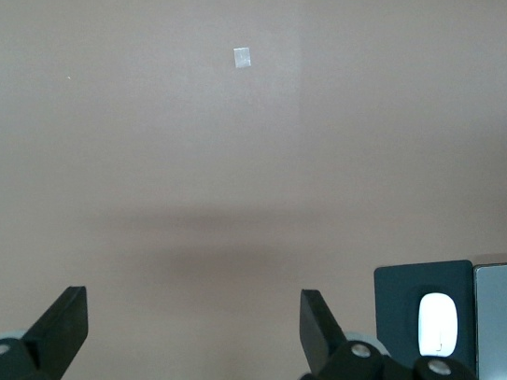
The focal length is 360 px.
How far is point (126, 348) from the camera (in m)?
0.614
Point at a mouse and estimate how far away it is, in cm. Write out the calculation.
Location: (439, 323)
Endpoints: (418, 324), (457, 324)
Size in the image = 457 - 418 = 39 px
Real size ≈ 6.0 cm
Depth = focal length * real size / size in the image = 360 * 6.0 / 39 = 55.4 cm
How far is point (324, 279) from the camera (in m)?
0.595
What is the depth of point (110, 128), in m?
0.581
